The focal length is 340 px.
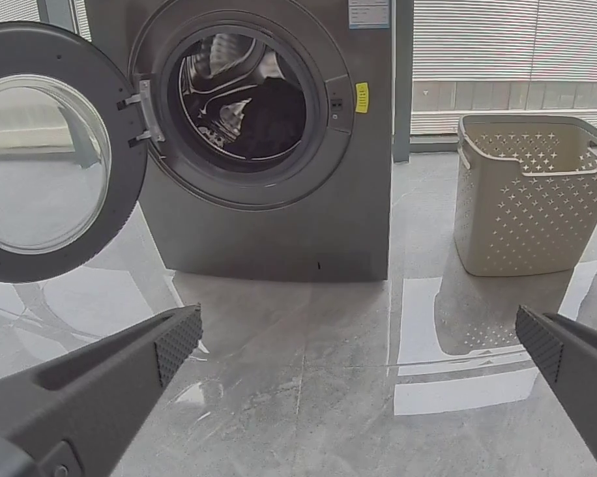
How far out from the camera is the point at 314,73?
0.533 meters

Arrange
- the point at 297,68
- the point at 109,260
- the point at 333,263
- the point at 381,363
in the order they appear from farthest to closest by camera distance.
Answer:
the point at 109,260 > the point at 333,263 > the point at 381,363 > the point at 297,68

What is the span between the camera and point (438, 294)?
2.601 feet

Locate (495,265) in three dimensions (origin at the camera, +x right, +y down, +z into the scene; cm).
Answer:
(47.4, 8.8, 76.2)

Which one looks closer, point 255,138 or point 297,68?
point 297,68

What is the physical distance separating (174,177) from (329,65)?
16.60 inches

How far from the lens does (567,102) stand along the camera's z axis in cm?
115.5

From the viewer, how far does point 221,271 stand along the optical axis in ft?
2.977

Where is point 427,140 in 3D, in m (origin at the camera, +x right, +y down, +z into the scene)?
(0.537, -0.396, 1.308)

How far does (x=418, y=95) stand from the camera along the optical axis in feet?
4.043

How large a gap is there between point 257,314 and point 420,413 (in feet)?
1.358

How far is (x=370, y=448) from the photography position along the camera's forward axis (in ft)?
1.861

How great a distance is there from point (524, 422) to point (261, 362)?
0.521 m

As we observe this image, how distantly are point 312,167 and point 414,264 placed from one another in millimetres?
420

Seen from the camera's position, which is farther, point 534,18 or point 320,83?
point 534,18

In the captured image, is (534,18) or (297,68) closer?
(297,68)

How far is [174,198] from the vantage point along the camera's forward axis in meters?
0.769

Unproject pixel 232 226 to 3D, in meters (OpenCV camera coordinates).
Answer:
(-0.152, -0.025, 0.792)

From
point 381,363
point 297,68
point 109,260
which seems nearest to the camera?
point 297,68

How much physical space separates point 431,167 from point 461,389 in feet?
2.885

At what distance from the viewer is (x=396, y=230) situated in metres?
0.992

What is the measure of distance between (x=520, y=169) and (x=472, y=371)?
41.9cm

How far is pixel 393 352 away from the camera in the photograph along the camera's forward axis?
0.703m
